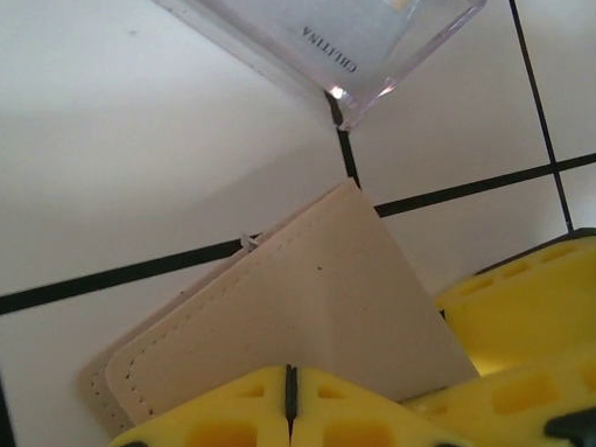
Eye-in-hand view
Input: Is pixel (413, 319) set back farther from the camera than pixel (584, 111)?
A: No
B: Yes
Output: A
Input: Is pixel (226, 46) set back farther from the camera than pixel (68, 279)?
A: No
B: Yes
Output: B
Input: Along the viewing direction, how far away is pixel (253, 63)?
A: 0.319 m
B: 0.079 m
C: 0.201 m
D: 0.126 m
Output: D
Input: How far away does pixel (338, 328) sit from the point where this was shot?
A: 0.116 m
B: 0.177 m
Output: A
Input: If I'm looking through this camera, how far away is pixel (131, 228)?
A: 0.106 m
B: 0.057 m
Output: A
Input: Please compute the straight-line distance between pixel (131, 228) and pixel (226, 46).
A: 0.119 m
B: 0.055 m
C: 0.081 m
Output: B
